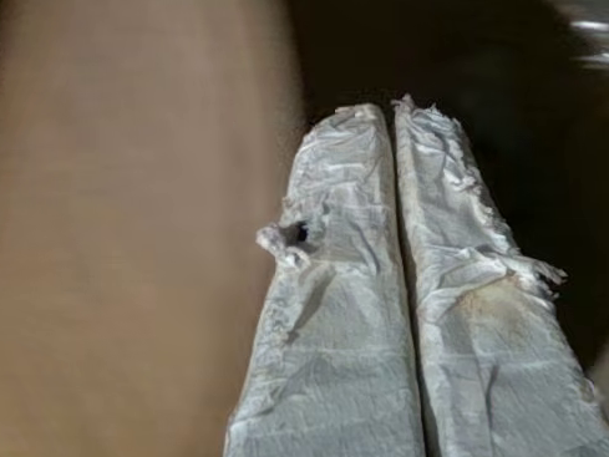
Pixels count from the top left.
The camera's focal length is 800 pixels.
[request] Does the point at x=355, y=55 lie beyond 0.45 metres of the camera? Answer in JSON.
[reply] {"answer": false}
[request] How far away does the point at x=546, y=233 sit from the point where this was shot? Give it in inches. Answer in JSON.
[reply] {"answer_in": 30.9}
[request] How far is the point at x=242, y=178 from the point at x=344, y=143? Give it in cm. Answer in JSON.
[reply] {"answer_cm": 12.9}
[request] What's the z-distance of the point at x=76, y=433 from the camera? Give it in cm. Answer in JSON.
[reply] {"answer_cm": 27.0}
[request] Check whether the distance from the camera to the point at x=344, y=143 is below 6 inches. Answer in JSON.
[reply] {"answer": true}
